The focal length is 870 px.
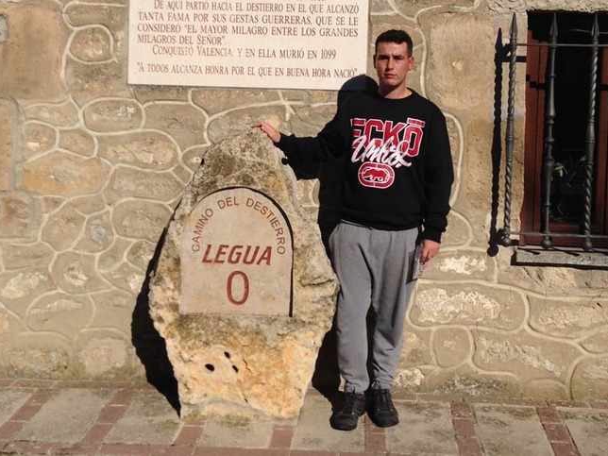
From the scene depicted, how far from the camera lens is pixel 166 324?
4.48 m

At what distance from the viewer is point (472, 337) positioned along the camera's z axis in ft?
16.4

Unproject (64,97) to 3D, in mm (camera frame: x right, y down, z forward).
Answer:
(-1382, -752, 5043)

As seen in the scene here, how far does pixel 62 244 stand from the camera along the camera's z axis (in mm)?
5105

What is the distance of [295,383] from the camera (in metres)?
4.48

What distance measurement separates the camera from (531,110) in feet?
16.6

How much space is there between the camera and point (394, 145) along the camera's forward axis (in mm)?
4482

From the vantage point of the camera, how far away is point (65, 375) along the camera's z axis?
203 inches

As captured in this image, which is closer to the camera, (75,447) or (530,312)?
(75,447)

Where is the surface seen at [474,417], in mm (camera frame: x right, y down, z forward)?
(912, 1016, 4663)

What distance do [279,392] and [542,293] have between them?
63.6 inches

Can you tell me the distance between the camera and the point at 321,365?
512cm

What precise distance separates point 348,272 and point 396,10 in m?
1.53

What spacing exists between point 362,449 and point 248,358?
2.41ft

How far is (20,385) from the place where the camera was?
5.04 meters

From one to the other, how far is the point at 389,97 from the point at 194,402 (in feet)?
6.18

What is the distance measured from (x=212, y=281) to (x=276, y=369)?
554 millimetres

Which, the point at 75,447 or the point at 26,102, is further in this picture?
the point at 26,102

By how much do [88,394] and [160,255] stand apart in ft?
3.29

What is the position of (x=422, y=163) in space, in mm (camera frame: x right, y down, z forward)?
(612, -332, 4501)

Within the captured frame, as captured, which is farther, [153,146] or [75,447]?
[153,146]
